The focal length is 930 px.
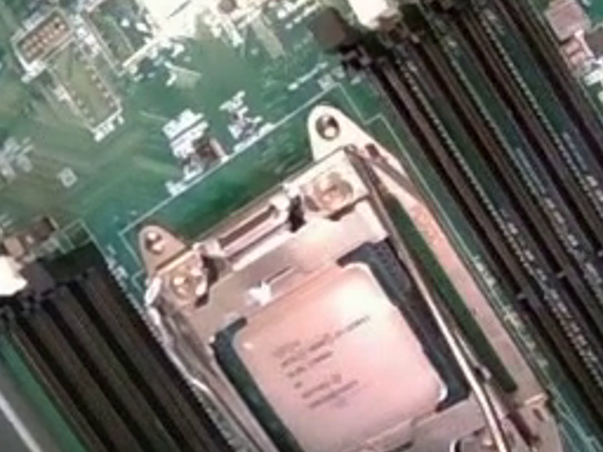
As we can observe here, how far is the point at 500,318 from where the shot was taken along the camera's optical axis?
20.6cm

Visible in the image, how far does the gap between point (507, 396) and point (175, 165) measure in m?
0.097

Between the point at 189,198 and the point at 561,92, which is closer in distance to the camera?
the point at 561,92

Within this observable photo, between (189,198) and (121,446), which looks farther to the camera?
(121,446)

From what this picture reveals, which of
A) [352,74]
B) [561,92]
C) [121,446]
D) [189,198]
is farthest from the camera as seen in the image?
[121,446]

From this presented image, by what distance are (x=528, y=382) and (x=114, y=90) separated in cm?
12.0

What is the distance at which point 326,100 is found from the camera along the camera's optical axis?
21.1cm

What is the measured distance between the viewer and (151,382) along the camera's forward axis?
0.815 ft

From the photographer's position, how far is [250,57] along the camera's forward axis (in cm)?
21.5

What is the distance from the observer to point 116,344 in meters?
0.249

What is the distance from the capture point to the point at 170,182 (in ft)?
0.765

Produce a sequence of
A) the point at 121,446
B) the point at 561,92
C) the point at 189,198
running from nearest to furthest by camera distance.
the point at 561,92 < the point at 189,198 < the point at 121,446

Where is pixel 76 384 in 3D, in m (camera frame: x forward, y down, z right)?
(0.257, 0.042, -0.059)

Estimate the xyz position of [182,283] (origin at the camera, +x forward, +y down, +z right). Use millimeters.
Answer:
(233, 14, -28)

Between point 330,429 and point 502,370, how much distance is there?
45mm

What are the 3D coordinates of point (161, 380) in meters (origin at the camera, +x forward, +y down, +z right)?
(0.246, 0.040, -0.035)

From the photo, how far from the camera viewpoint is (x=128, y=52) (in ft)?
0.747

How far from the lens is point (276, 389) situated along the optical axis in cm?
22.8

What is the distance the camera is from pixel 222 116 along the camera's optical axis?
222 mm

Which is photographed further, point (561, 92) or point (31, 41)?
point (31, 41)

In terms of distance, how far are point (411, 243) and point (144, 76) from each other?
0.246ft
